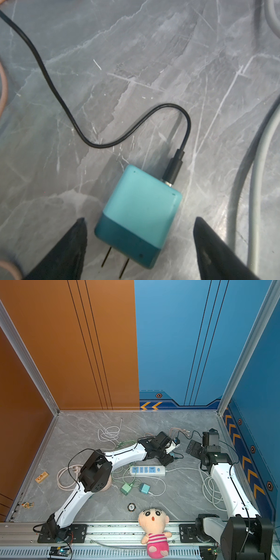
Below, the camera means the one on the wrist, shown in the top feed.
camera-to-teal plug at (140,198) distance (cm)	9.5
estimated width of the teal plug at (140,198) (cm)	4.0
